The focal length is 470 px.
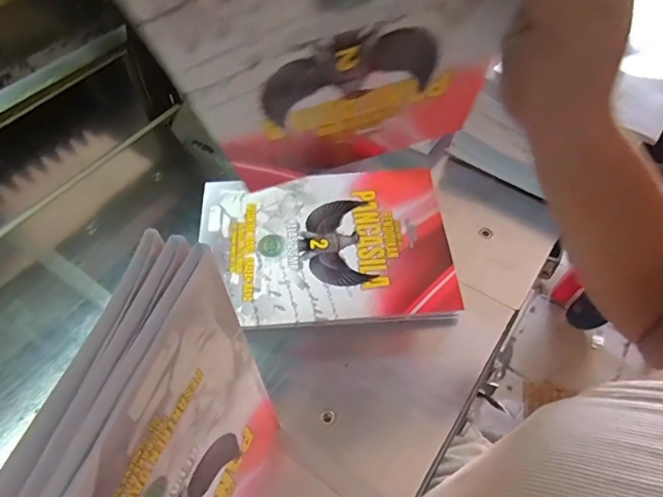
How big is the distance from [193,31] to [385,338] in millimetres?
380

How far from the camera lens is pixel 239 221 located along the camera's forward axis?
23.51 inches

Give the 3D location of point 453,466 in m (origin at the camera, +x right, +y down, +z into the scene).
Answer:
(0.144, 0.257, 0.556)

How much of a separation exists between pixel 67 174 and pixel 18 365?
462 millimetres

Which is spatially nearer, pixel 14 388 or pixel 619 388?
pixel 619 388

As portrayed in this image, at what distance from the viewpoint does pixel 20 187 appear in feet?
2.626

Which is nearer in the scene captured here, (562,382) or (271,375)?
(271,375)

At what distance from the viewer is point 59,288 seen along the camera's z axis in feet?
1.859

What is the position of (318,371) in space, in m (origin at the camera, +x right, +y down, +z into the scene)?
(-0.014, 0.131, 0.500)

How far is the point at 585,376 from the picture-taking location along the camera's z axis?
126.0cm

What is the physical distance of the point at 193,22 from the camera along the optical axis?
0.239 meters

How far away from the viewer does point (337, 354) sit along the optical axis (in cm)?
51.3

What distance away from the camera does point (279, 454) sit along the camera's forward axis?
457mm

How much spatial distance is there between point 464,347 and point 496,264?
11.1 centimetres

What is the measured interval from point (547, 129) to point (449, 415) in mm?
319

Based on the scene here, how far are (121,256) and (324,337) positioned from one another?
0.291 m

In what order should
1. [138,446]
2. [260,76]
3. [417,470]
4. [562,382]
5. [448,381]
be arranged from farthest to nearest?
[562,382]
[448,381]
[417,470]
[260,76]
[138,446]

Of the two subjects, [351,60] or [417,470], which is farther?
[417,470]

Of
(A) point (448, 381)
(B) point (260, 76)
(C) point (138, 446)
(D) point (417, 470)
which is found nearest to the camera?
(C) point (138, 446)

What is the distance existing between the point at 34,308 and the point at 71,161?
0.395m

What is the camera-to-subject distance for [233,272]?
1.807ft

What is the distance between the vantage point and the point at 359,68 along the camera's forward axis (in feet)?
1.038

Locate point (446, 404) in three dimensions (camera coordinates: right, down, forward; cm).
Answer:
(12.3, 16.7, 50.4)
